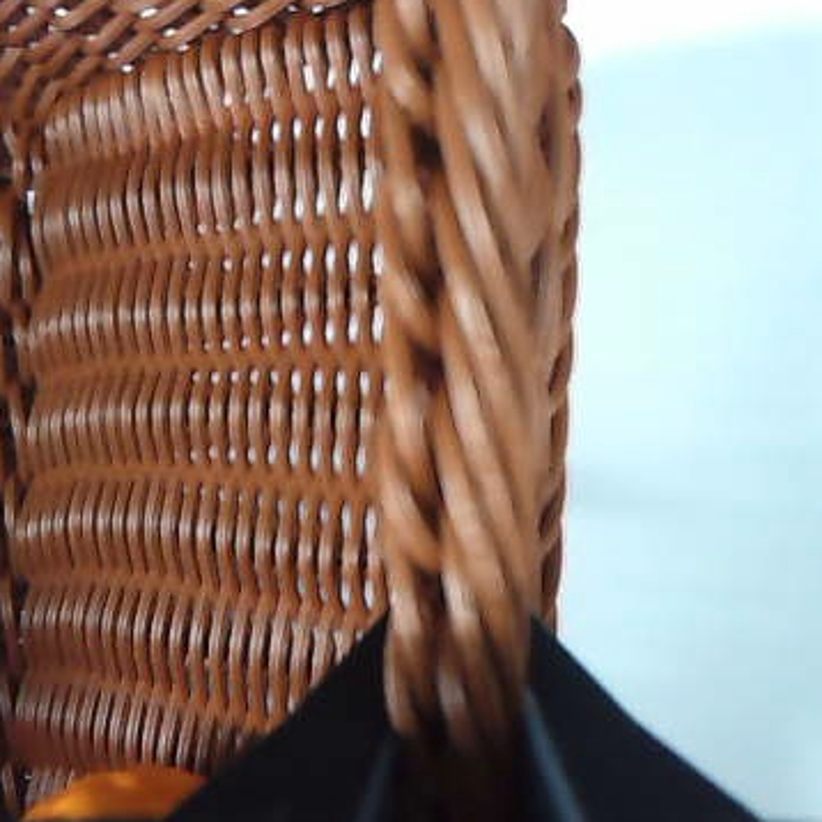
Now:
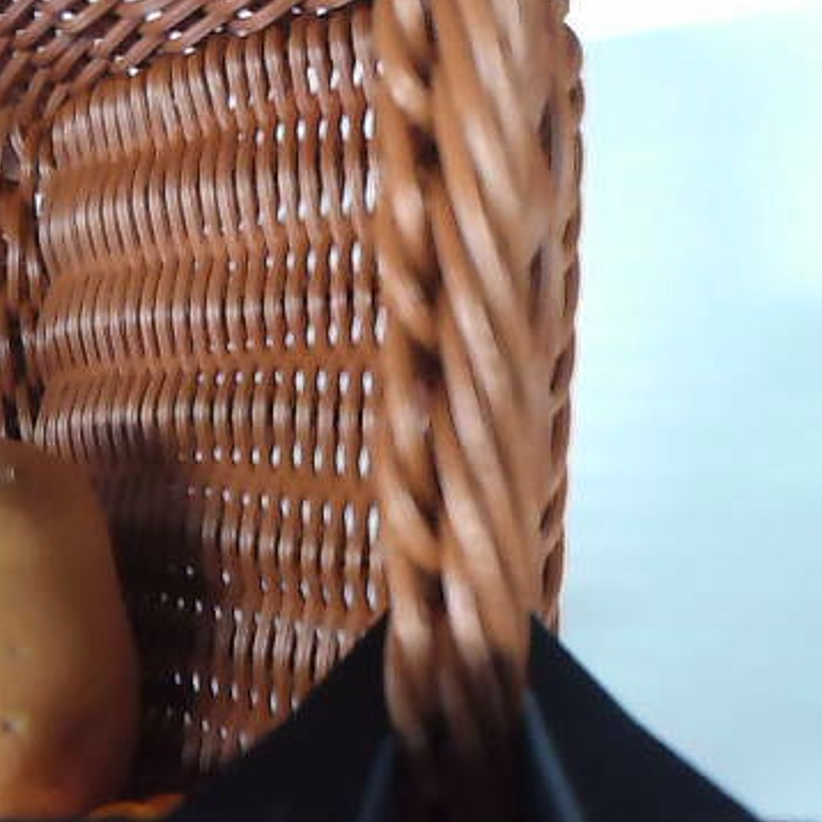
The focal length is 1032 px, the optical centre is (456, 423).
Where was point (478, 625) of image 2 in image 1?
moved
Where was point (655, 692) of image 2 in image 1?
out of view
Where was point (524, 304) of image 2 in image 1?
moved
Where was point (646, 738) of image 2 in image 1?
on the gripper
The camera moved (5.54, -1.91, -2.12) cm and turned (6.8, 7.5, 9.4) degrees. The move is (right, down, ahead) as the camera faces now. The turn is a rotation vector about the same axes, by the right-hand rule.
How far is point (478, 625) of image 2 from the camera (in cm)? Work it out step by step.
In image 1: it moved, so can't triangulate
Depth by eye ≈ 10.1 cm
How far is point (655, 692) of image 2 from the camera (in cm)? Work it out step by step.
In image 1: out of view, so can't triangulate
Depth by eye ≈ 27.1 cm
